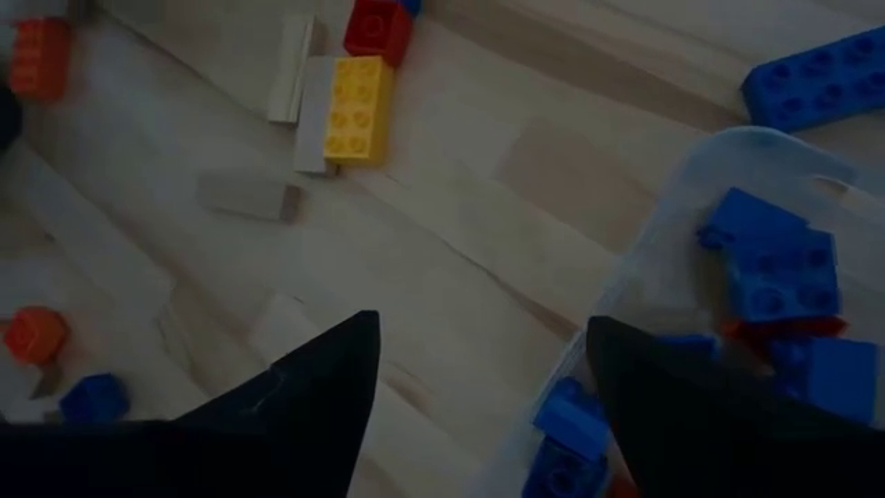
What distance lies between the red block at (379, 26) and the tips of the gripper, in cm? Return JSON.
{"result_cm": 22.9}
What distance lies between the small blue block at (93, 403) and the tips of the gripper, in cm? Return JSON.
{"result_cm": 34.4}
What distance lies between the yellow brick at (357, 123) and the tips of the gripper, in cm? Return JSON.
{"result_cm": 19.7}
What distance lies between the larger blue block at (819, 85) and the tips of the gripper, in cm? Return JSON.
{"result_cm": 20.6}
